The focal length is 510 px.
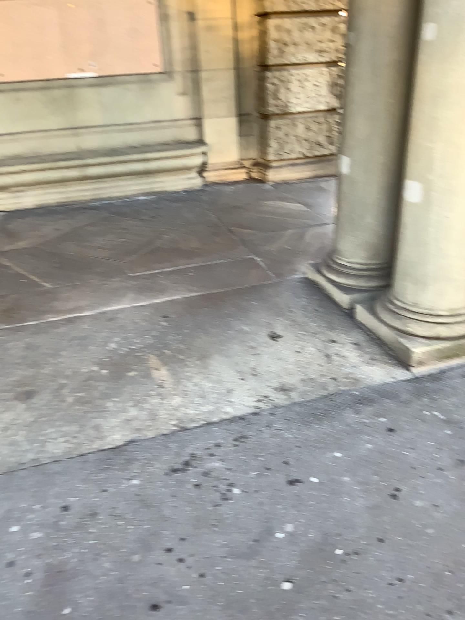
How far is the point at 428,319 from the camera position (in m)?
2.57

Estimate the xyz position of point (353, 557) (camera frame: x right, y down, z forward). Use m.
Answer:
(0.40, 0.83, 1.69)

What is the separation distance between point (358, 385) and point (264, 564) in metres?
1.08

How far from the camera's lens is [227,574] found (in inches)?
65.2

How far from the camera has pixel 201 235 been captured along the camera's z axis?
14.9 ft

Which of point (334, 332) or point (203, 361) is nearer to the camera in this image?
point (203, 361)

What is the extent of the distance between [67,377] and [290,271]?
1.80m

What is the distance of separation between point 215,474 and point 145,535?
1.19ft

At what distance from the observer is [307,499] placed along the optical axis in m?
1.92

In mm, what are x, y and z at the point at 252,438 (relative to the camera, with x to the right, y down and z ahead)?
(88, 584, 2219)

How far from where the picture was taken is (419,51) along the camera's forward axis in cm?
230

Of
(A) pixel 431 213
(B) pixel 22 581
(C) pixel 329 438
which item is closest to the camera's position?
(B) pixel 22 581

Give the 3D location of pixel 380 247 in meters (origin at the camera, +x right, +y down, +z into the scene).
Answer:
(0.91, -0.34, 3.13)

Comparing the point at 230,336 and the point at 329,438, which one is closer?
the point at 329,438

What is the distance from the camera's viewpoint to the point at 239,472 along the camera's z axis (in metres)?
2.05

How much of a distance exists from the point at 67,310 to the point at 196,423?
4.87ft

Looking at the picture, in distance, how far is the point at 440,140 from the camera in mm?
2240

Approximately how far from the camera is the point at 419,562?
167 cm

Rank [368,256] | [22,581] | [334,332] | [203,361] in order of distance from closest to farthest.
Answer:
1. [22,581]
2. [203,361]
3. [334,332]
4. [368,256]

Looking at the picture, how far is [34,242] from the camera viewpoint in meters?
4.63

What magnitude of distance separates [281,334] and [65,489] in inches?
57.3

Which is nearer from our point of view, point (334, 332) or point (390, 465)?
point (390, 465)

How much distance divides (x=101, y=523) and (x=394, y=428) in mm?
1263
